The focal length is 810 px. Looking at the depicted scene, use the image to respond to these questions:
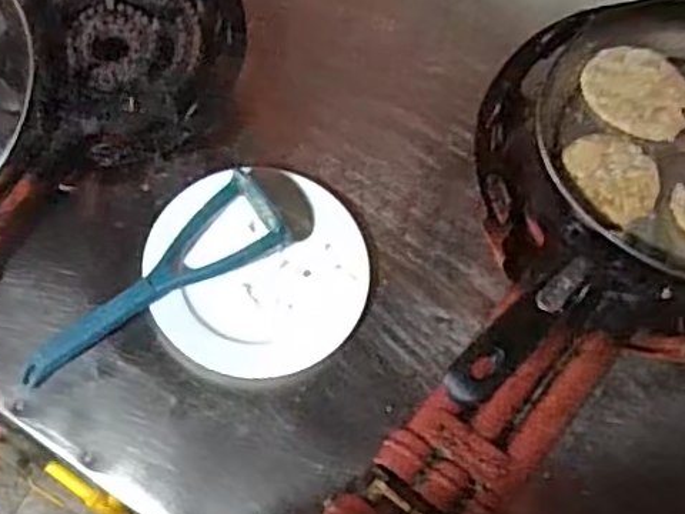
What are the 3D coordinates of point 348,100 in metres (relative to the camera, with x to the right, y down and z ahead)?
(0.000, -0.160, 0.861)

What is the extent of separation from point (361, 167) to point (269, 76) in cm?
13.7

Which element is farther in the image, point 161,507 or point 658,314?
point 658,314

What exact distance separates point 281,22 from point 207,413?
0.430 metres

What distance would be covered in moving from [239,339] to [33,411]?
0.648 ft

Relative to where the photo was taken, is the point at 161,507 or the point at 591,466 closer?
the point at 161,507

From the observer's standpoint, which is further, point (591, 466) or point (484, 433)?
point (591, 466)

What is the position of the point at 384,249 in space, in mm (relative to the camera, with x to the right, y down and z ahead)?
(33, -7, 795)

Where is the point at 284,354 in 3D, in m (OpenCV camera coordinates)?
(-0.055, 0.087, 0.723)

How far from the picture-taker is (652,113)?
2.457 ft

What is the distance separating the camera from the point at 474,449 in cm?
66.7

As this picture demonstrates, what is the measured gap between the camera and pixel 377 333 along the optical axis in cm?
76.8

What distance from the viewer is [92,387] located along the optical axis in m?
0.696

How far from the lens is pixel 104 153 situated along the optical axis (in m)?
0.717

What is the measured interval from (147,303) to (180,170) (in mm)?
156

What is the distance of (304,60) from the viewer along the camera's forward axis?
2.846ft

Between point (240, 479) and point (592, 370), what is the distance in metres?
0.303

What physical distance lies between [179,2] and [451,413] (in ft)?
1.506

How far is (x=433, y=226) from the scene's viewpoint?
81.7 cm

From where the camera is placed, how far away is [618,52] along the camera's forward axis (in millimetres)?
763

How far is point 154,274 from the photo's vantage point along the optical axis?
71.4 centimetres
